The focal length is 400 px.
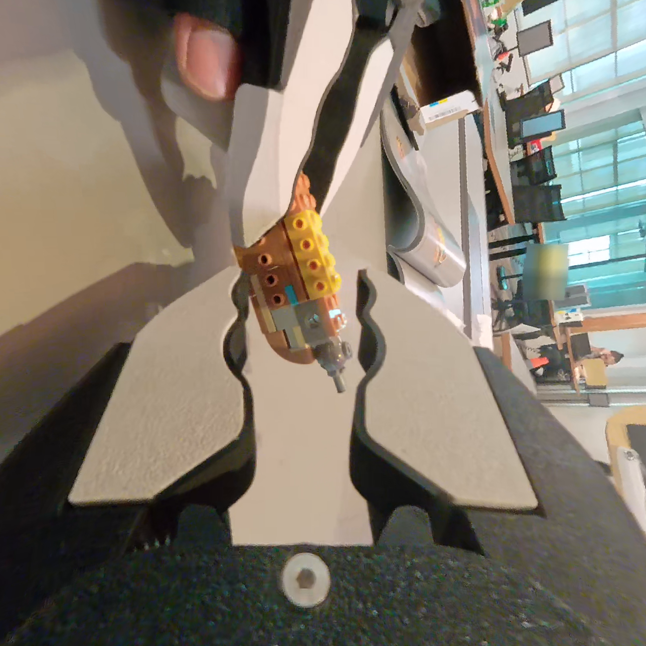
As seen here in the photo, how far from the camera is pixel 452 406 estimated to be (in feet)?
0.266

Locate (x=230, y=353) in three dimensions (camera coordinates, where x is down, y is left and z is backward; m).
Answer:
(0.007, 0.022, -0.094)

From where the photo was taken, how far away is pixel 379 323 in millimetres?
102

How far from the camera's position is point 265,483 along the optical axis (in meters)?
0.194

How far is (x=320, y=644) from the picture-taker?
47 mm

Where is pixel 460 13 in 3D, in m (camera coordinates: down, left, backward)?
(-0.396, -0.173, -0.500)

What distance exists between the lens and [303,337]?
0.157 m

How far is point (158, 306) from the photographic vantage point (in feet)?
0.501

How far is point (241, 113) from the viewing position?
0.392 ft

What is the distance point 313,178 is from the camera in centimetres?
16.3

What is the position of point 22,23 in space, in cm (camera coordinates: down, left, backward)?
(-9.5, 9.6, -11.9)

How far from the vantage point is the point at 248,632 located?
1.85 inches
